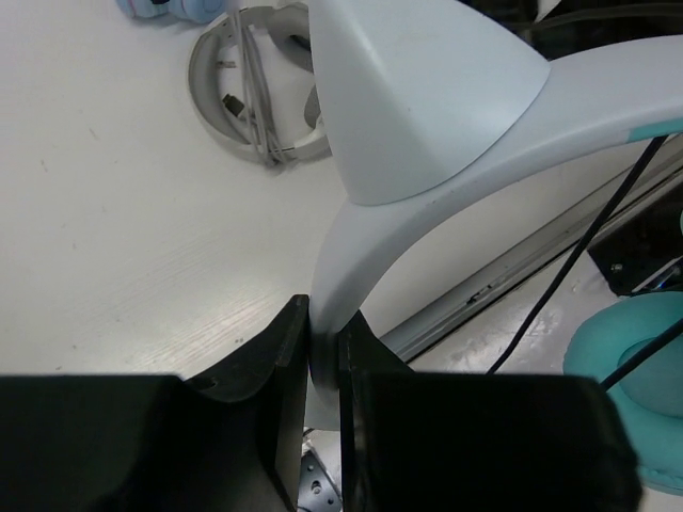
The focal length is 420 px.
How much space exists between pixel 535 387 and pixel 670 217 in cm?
60.3

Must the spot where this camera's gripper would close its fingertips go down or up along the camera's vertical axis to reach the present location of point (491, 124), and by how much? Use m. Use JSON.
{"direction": "up", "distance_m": 0.042}

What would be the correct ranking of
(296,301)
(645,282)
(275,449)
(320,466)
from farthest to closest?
(645,282)
(320,466)
(296,301)
(275,449)

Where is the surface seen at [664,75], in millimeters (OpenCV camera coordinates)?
(58, -33, 75)

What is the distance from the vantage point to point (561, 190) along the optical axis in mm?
543

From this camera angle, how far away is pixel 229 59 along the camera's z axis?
51.6cm

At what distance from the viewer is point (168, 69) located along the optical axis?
0.507 m

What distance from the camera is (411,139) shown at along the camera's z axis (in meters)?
0.081

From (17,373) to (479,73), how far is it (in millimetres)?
530

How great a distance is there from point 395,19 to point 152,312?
449mm

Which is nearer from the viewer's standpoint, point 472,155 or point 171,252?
point 472,155

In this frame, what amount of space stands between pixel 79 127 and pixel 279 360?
52.0cm

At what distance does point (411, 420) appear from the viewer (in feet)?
0.105

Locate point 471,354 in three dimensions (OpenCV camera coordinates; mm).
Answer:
(151, 110, 487)

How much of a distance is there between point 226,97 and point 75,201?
0.689ft

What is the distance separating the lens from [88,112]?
48.7cm

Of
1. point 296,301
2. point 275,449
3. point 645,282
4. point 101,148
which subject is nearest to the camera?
point 275,449

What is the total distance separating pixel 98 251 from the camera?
0.463 metres

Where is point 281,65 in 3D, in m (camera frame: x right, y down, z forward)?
(-0.076, -0.245, 0.525)

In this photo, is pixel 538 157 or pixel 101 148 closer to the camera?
pixel 538 157

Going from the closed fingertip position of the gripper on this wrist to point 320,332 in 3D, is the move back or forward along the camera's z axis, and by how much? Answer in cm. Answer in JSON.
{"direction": "back", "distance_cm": 3.3}

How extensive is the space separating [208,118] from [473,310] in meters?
0.378

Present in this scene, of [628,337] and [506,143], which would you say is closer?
[506,143]

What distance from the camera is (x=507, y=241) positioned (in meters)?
0.523

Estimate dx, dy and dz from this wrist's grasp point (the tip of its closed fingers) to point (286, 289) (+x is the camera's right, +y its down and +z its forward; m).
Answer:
(-0.057, 0.017, 0.332)

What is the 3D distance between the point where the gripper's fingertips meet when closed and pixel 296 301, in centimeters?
1.4

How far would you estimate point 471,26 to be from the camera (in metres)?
0.084
